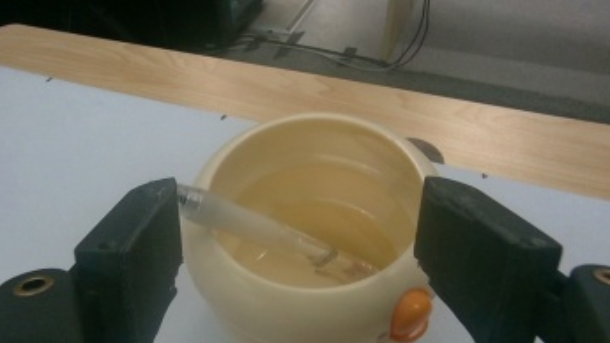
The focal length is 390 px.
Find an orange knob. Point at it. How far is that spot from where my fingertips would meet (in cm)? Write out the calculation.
Where the fingertips would meet: pixel (302, 229), depth ≈ 11.2 cm
Orange knob: pixel (411, 315), depth ≈ 11.8 cm
Forward = object depth − fingertip depth = 11.8 − 11.2 = 0.6 cm
Right of the fingertips ≈ 3.4 cm
Down from the fingertips ≈ 2.7 cm
Total distance = √(forward² + right² + down²) = √(0.6² + 3.4² + 2.7²) = 4.4 cm
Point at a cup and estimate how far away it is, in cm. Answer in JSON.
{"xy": [312, 320], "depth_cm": 12.0}
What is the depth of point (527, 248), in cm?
6.9
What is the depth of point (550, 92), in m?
1.239
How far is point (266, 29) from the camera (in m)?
1.625
